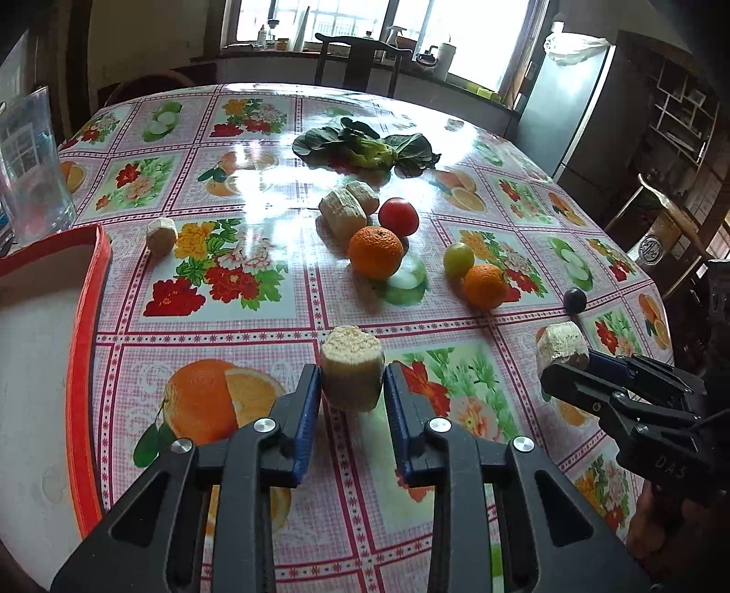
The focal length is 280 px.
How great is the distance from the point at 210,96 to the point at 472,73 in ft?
5.245

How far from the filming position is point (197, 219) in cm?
19.1

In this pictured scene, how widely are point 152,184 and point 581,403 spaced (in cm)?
37.0

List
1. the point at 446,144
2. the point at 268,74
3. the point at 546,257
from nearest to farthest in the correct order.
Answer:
1. the point at 546,257
2. the point at 446,144
3. the point at 268,74

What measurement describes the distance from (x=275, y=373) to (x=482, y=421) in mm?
116

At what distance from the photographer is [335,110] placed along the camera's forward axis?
0.330 m

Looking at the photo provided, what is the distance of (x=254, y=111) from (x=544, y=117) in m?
1.556

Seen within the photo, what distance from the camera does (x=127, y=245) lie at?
0.531 ft

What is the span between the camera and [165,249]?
160 millimetres

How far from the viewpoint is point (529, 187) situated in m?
0.356

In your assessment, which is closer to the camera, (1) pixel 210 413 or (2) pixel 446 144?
(1) pixel 210 413

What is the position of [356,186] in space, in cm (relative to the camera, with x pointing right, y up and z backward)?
(0.4, 9.2, -21.7)

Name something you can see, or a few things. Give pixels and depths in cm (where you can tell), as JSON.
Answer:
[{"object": "red-rimmed tray", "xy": [82, 347]}, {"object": "clear plastic jug", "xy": [32, 169]}, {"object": "pale cut chunk", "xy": [351, 361], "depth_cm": 10.2}, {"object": "green fruit", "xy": [458, 259], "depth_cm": 19.4}, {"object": "red tomato", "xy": [399, 215], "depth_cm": 20.6}]

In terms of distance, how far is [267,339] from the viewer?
0.144m

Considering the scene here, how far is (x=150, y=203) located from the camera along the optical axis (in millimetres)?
194

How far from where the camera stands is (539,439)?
0.130 metres

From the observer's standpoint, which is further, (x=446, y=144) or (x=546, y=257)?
(x=446, y=144)

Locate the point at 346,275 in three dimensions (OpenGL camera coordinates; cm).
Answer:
(-0.3, 1.6, -18.4)
